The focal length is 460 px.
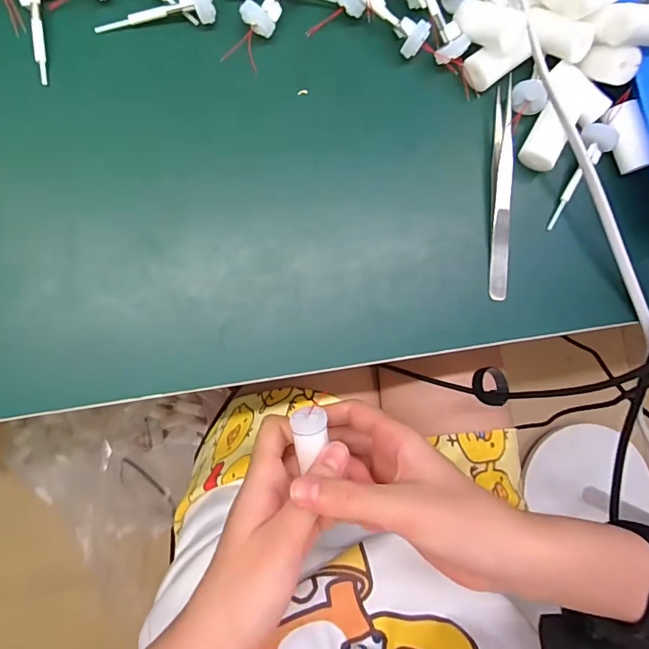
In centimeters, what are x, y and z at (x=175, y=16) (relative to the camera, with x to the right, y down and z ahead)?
(-8.5, -17.7, 24.8)

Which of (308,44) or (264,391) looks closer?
(308,44)

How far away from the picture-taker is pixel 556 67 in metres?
0.262

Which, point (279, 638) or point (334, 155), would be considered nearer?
point (334, 155)

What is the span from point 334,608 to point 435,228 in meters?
0.270

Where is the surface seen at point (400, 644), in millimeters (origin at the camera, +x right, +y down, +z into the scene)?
(51, 214, 329)

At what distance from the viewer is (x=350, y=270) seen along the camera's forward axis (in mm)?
261

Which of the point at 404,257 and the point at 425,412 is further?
the point at 425,412

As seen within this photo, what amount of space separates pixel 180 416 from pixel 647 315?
0.728 meters

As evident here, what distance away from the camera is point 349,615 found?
0.337m

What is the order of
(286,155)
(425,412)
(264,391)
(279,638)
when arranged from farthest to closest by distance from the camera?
(264,391), (425,412), (279,638), (286,155)

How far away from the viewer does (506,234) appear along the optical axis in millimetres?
265

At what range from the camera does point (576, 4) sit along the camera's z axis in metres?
0.247

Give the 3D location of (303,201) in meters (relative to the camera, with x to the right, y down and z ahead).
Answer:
(-0.012, -0.072, 0.259)

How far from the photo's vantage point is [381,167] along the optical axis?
0.866ft

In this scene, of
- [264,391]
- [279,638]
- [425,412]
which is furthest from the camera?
[264,391]

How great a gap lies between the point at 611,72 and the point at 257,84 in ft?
0.663

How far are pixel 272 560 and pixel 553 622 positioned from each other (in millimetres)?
179

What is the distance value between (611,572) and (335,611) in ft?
0.603

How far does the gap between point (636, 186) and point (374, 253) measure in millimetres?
168

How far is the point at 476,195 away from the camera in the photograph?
271mm

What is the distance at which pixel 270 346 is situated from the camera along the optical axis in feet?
0.845

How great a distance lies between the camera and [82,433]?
0.798 meters
